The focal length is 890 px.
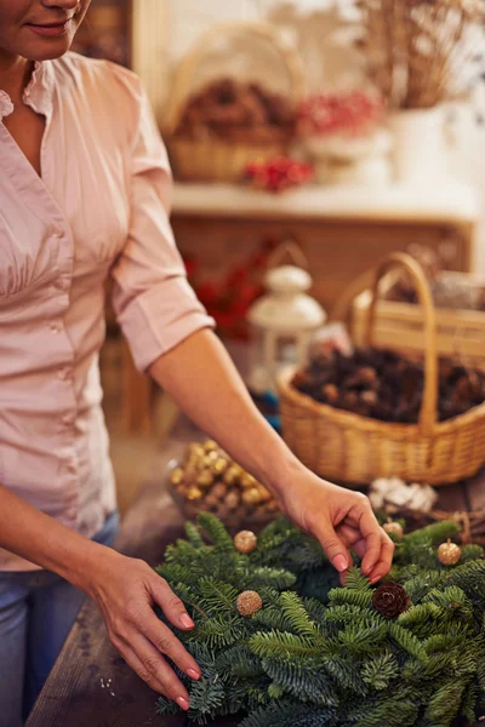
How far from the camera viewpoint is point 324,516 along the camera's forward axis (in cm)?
112

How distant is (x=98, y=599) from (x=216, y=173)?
2392mm

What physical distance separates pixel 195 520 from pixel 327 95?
7.15 ft

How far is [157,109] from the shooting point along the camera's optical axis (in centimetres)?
346

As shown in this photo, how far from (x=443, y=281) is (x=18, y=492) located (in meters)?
1.33

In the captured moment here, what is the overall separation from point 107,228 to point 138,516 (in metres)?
0.48

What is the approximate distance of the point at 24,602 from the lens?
4.17 ft

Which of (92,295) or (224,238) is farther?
(224,238)

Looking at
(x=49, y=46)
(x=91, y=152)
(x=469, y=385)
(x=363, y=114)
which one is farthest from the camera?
(x=363, y=114)

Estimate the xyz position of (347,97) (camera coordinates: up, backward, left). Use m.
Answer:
(0.92, -3.08, -0.36)

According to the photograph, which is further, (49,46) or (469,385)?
(469,385)

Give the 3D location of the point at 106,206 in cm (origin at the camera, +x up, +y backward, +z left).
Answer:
(22, -122, 19)

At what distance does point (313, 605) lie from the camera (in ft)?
3.33

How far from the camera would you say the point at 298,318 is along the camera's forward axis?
80.6 inches

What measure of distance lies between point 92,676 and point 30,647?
0.33 metres

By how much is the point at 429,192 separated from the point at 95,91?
2.04 metres

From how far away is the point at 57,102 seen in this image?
122 centimetres

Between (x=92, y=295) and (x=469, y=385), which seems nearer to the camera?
(x=92, y=295)

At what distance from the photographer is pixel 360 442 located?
5.04ft

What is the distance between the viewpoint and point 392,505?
1.38 metres

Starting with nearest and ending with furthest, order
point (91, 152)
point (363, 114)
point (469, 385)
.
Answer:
point (91, 152)
point (469, 385)
point (363, 114)

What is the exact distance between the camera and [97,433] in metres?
1.39

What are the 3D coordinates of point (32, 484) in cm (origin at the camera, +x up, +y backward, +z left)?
(-17, -124, 29)
